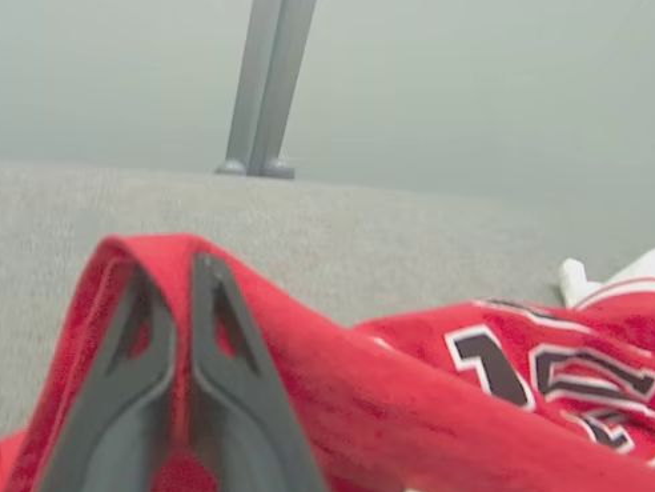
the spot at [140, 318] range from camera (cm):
8.9
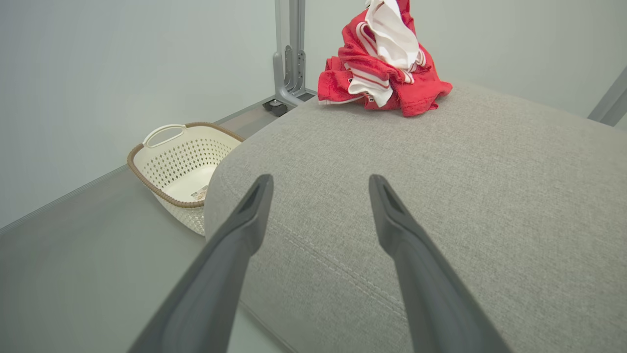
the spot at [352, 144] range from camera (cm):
29.0
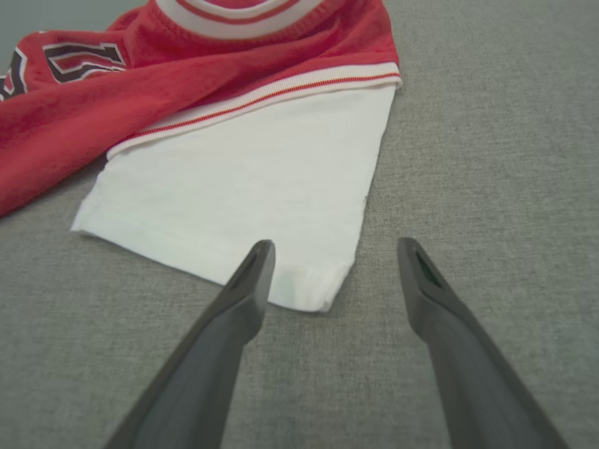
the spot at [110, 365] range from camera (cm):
12.0
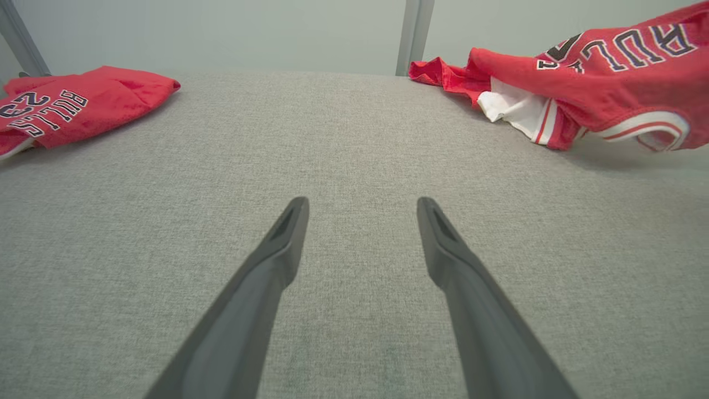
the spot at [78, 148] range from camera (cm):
24.8
